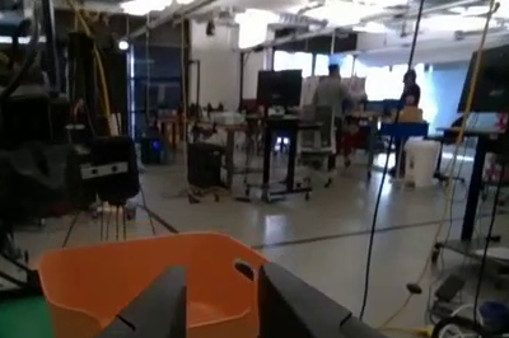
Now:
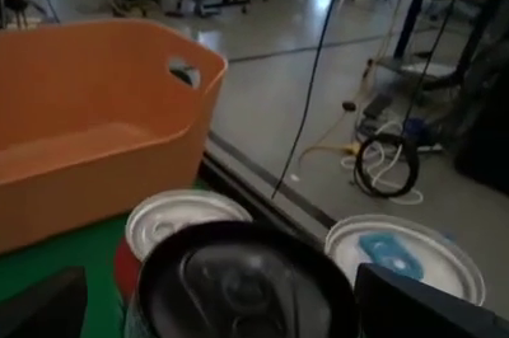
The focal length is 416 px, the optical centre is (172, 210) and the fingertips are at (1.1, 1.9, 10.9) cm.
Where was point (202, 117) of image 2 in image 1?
[258, 303]
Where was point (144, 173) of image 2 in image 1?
out of view
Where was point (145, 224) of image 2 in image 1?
out of view
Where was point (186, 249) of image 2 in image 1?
out of view
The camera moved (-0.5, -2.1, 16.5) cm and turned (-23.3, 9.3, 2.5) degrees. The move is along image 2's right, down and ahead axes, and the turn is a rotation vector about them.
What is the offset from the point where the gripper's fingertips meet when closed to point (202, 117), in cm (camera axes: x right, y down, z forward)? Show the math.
In image 1: (258, 303)
Lens distortion: small, but the parallax is too slight for a reliable depth
Depth by eye ≈ 33.8 cm
Right of the camera = (x - centre x) · depth / focal length = (202 - 172) · 33.8 / 416 = 2.4 cm
Down from the camera = (y - centre y) · depth / focal length = (117 - 210) · 33.8 / 416 = -7.6 cm
From the fingertips = (right, down, depth) - fingertips = (2.4, -7.6, 33.8) - (1.1, 1.9, 10.9) = (1.3, -9.5, 22.9) cm
Between the fingers? no
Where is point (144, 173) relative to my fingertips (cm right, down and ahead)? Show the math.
In image 1: out of view, so can't triangulate
Depth by eye ≈ 33.7 cm
Right of the camera = (x - centre x) · depth / focal length = (144 - 172) · 33.7 / 416 = -2.3 cm
Down from the camera = (y - centre y) · depth / focal length = (173 - 210) · 33.7 / 416 = -3.0 cm
From the fingertips = (right, down, depth) - fingertips = (-2.3, -3.0, 33.7) - (1.1, 1.9, 10.9) = (-3.4, -4.9, 22.8) cm
Between the fingers? no
